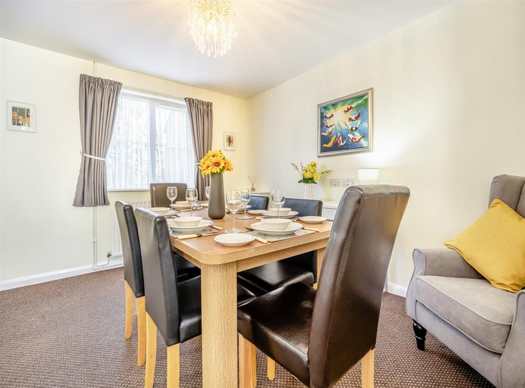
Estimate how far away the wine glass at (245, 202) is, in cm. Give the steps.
Edge pixels: (245, 188), (246, 219)
Actual size ~ 17.7 cm
Size in pixels = sqrt((246 - 245)**2 + (219 - 188)**2) = 31 px
Focal length ~ 240 px
Distance from the camera = focal length * actual size / size in pixels = 240 * 17.7 / 31 = 137.0 cm
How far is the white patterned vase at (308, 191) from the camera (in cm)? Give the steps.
Edge pixels: (309, 183), (309, 199)
Actual size ~ 19.4 cm
Size in pixels = 199 - 183 = 16 px
Distance from the camera = focal length * actual size / size in pixels = 240 * 19.4 / 16 = 291.0 cm
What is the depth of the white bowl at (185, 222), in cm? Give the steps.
Edge pixels: (172, 221), (201, 220)
Actual size ~ 15.2 cm
Size in pixels = sqrt((201 - 172)**2 + (221 - 220)**2) = 29 px
Distance from the camera = focal length * actual size / size in pixels = 240 * 15.2 / 29 = 125.8 cm
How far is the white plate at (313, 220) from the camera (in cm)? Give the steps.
Edge pixels: (297, 219), (326, 219)
Actual size ~ 17.4 cm
Size in pixels = 326 - 297 = 29 px
Distance from the camera = focal length * actual size / size in pixels = 240 * 17.4 / 29 = 144.0 cm
